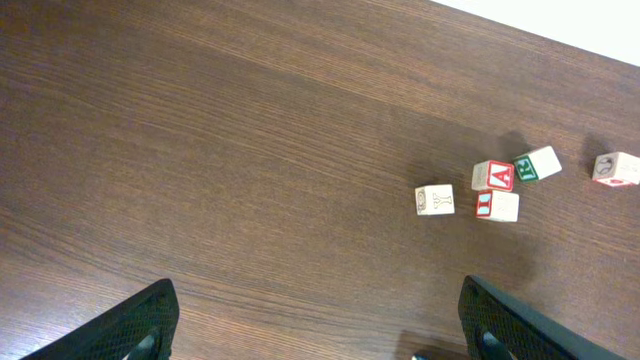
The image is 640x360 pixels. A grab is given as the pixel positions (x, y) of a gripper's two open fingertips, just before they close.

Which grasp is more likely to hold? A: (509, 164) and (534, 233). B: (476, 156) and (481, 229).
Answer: B

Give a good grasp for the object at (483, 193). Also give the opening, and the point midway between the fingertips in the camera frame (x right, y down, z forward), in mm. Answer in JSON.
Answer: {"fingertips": [[477, 158], [498, 228]], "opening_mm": 83, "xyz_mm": [193, 14, 373]}

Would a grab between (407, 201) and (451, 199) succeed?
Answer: Yes

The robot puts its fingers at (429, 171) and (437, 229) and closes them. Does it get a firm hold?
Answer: Yes

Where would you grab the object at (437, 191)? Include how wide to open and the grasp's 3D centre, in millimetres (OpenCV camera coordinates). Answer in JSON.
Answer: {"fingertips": [[398, 182], [461, 213]], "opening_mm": 80, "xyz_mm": [123, 20, 366]}

